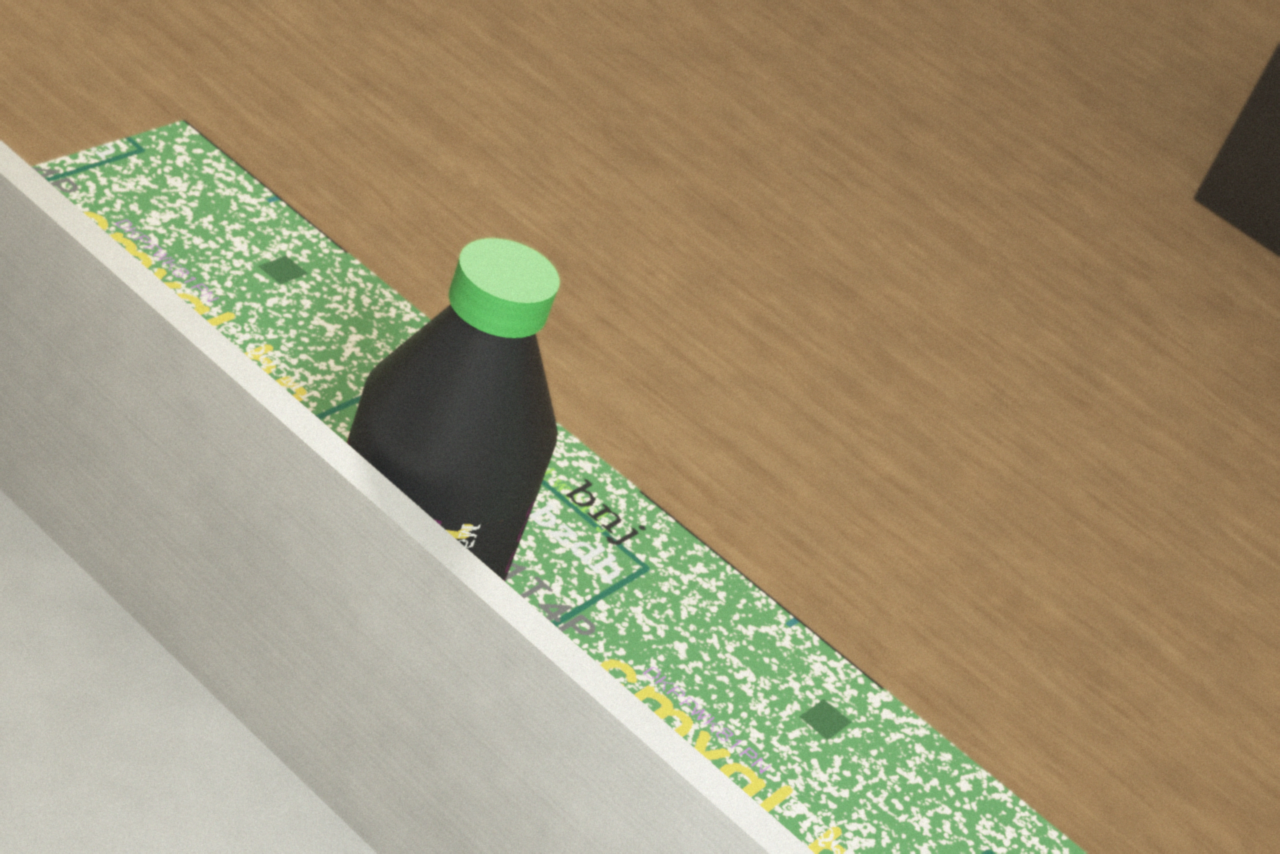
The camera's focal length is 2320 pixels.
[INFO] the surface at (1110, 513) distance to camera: 251.4 cm
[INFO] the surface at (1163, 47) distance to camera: 347.8 cm
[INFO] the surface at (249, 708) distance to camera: 74.5 cm
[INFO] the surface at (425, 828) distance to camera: 70.7 cm
